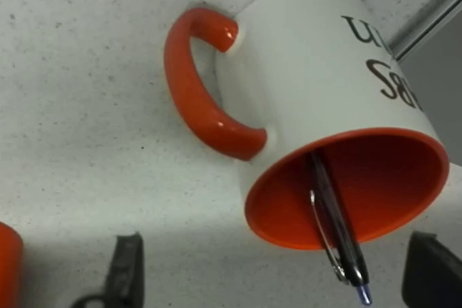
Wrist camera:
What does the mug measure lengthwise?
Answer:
~12.3 cm
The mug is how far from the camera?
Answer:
~19.6 cm
